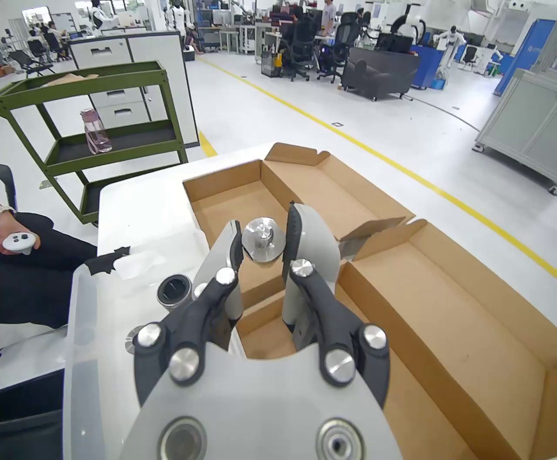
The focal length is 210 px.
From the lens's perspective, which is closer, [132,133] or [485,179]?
[132,133]

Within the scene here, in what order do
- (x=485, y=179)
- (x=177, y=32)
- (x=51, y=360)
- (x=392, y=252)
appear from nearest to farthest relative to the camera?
1. (x=392, y=252)
2. (x=51, y=360)
3. (x=177, y=32)
4. (x=485, y=179)

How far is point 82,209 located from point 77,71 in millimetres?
709

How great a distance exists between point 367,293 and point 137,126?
1.445 metres

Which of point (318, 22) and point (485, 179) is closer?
point (485, 179)

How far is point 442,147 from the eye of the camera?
1.882m

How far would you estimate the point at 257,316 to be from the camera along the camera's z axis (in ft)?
0.998

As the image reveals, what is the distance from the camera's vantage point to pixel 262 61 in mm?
3551

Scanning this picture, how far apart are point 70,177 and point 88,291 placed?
1826 mm

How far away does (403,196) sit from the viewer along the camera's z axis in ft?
4.563

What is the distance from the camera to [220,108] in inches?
96.65

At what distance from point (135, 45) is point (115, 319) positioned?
1.737 m

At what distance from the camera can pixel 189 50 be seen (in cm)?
413.8

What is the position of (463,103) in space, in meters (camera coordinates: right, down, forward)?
(2.821, -1.757, 2.798)

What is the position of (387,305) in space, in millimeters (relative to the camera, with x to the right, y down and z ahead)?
(169, 121, 295)

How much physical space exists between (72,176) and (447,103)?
4474mm

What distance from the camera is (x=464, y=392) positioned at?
219mm

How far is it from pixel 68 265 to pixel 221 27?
19.019 ft

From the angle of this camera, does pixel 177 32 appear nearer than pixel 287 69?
Yes

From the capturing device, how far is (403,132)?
207.7cm

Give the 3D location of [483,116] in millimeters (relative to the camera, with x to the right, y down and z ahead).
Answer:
(2801, -1391, 2476)

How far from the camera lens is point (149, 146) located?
101.4 cm

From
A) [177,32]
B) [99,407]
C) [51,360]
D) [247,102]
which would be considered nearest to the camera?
[99,407]
